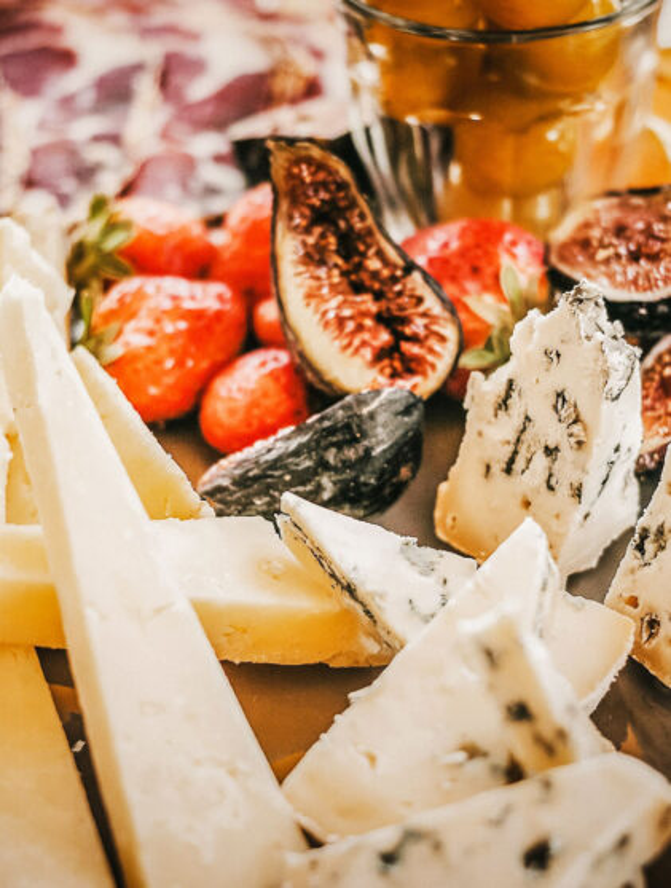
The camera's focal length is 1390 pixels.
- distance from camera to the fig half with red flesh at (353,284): 305 millimetres.
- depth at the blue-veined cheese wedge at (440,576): 244 millimetres.
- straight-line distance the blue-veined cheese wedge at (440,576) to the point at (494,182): 128 millimetres.
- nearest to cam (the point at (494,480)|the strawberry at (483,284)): The point at (494,480).
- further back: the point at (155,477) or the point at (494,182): The point at (494,182).
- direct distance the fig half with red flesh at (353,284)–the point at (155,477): 70 millimetres.
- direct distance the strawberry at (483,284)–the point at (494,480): 58 millimetres.
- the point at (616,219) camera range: 310 millimetres.
